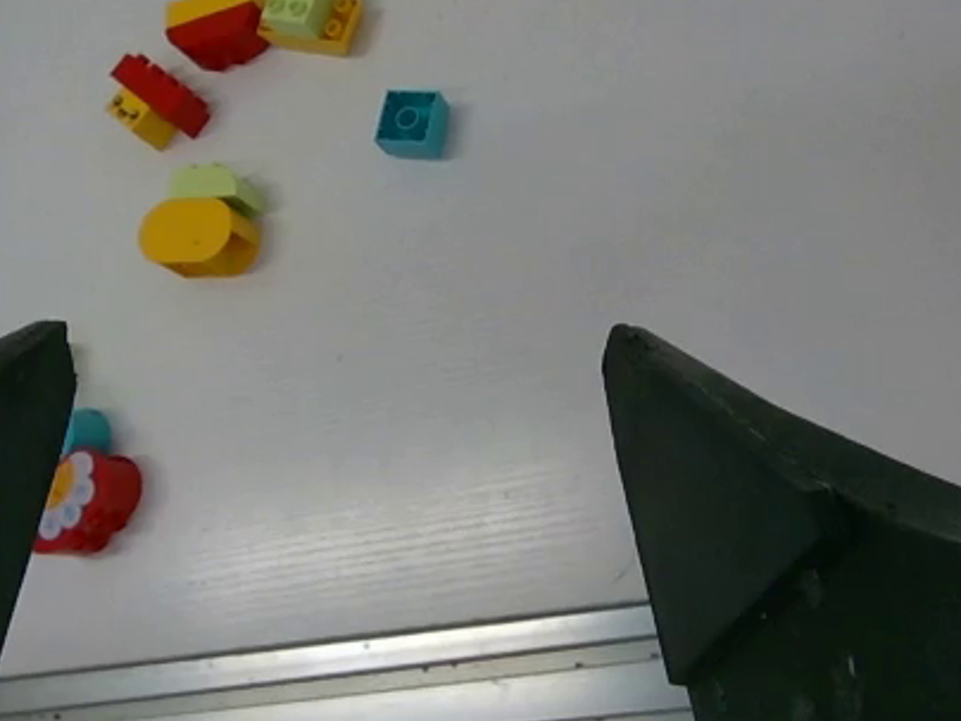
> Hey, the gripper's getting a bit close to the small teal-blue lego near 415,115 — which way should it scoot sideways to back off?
Left
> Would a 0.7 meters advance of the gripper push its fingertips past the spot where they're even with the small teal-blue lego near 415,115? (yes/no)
Yes
